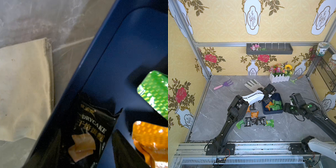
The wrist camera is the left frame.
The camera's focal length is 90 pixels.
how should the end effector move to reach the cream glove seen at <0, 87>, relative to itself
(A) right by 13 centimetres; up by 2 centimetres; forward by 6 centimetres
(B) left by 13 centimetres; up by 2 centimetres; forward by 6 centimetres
B
